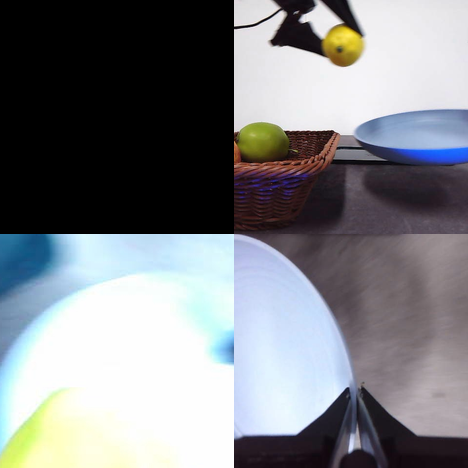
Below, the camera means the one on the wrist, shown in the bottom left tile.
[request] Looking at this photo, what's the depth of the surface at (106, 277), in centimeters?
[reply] Maybe 44.2 centimeters.
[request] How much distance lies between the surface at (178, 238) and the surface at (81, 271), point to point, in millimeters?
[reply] The distance is about 139 millimeters.
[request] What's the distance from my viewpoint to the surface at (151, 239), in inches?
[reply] Depth: 19.5 inches.
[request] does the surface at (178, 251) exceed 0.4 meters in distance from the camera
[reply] Yes.
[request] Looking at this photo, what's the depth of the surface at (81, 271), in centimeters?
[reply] Close to 42.8 centimeters.
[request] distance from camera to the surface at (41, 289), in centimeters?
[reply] Estimated at 39.6 centimeters.
